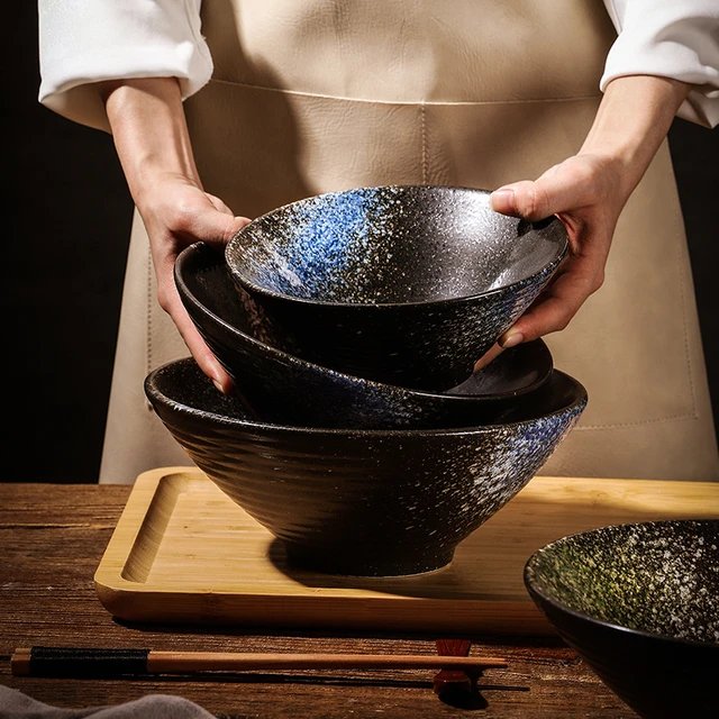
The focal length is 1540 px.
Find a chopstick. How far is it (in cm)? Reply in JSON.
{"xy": [216, 663], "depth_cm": 71.4}
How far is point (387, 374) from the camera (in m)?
0.77
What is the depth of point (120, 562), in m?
0.82
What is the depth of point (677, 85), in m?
1.02
